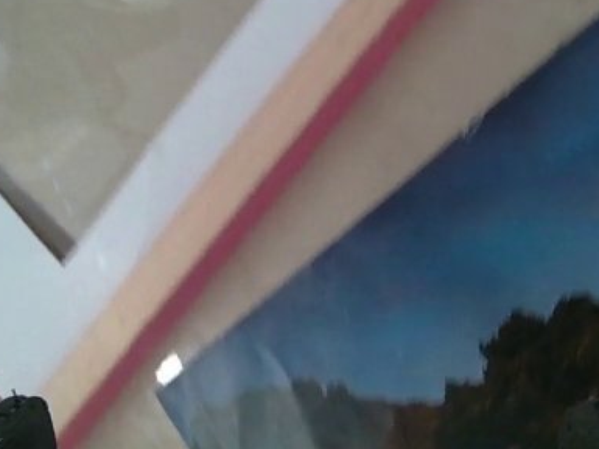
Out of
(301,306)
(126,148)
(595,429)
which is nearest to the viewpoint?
(595,429)

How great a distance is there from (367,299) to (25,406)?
0.105 meters

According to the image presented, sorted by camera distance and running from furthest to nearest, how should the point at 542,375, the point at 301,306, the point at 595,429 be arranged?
the point at 301,306, the point at 542,375, the point at 595,429

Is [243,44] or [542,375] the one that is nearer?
[542,375]

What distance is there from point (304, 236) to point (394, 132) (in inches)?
1.61

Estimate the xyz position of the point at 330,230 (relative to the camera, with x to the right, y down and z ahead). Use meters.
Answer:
(0.009, 0.002, 0.182)

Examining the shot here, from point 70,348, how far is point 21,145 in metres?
0.076

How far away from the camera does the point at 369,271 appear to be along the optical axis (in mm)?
178

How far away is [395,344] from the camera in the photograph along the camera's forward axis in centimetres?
17.4

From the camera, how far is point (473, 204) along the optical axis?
0.170 meters

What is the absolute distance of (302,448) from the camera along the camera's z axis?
0.181m

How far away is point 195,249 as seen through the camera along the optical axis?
7.20 inches

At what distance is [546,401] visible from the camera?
0.529 feet

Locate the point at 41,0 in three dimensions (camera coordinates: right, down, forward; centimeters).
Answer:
(-9.4, -8.1, 22.0)

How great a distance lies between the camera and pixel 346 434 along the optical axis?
177 millimetres

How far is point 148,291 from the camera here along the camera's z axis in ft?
0.615

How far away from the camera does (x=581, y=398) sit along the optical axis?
0.159 m

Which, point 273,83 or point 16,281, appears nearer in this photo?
point 273,83

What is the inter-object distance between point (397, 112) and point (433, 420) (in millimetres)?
88

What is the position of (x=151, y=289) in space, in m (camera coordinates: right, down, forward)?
(-0.045, 0.020, 0.187)

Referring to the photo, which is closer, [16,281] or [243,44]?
[243,44]

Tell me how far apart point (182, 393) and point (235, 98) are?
0.095 m

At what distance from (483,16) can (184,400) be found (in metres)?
0.147
